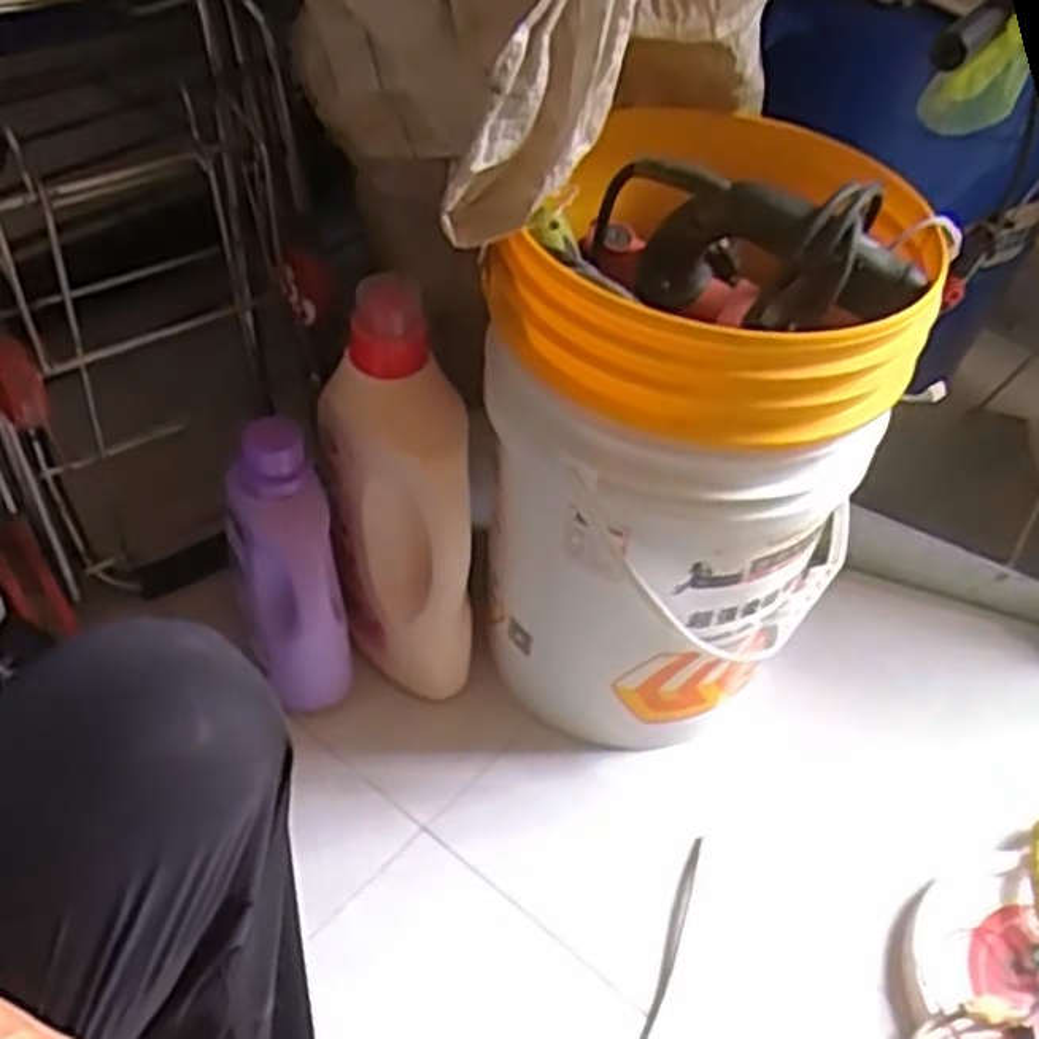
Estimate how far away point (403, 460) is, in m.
0.848
